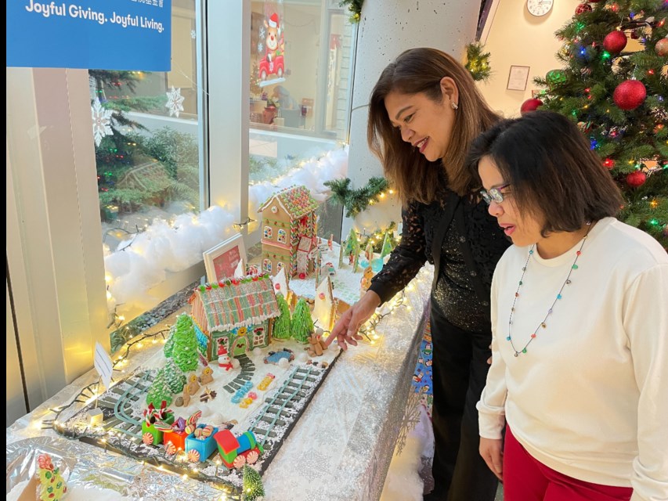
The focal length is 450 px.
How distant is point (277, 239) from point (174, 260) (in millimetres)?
445

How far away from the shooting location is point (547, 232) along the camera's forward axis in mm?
866

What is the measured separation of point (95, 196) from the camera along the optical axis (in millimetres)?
1287

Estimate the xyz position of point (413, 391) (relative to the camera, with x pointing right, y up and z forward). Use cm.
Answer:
(36, -64, 202)

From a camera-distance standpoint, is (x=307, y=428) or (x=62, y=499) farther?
(x=307, y=428)

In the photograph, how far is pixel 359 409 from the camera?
1.29m

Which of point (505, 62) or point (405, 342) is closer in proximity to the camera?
point (405, 342)

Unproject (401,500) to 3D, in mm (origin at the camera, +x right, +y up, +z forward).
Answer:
(266, -986, 1755)

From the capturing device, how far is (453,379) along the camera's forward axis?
59.0 inches

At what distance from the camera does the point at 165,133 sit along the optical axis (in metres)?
1.80

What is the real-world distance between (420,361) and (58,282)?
184 cm

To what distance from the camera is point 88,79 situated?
3.99ft

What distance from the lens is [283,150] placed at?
10.0ft

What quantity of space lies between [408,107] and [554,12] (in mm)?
5312

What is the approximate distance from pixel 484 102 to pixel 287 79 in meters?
1.93

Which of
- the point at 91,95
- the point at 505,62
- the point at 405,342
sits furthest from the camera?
the point at 505,62

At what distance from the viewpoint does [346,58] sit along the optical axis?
379cm

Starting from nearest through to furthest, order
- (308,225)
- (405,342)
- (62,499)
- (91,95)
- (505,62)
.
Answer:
1. (62,499)
2. (91,95)
3. (405,342)
4. (308,225)
5. (505,62)

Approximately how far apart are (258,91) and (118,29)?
4.85 feet

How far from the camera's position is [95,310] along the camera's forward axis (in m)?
1.35

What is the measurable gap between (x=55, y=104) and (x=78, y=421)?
800mm

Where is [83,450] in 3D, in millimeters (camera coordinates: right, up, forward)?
(-598, -478, 1074)
